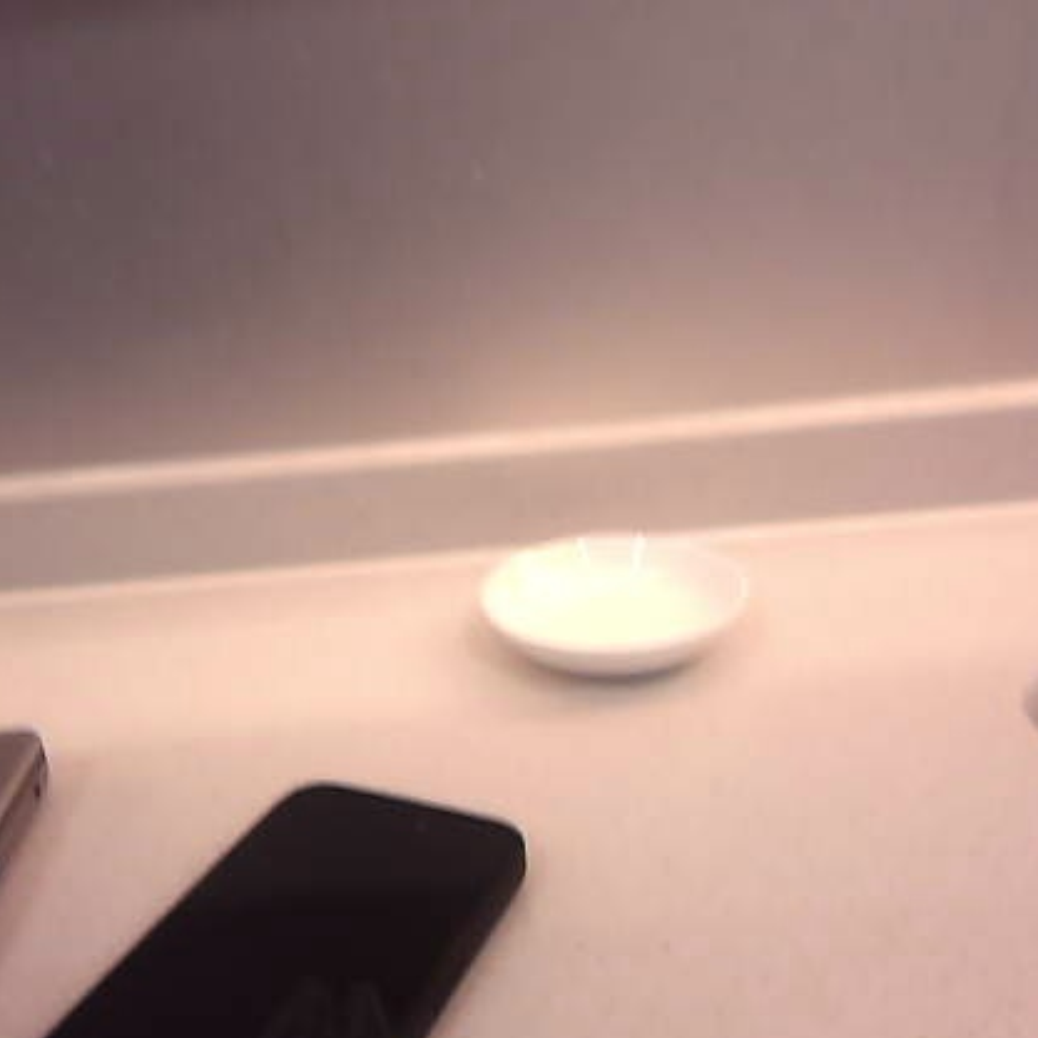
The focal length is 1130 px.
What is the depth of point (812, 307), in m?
0.500
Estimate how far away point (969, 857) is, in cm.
30.5
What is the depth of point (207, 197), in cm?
47.7
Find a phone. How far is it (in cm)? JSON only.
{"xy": [349, 884], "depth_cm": 29.9}
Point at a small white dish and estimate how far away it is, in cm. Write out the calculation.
Location: (606, 603)
Edges: (481, 604), (745, 604)
Span in the image = 745 − 481 = 264 px
Real span ≈ 9.8 cm
Distance from the camera = focal length × real span / span in the image = 1130 × 9.8 / 264 = 41.9 cm
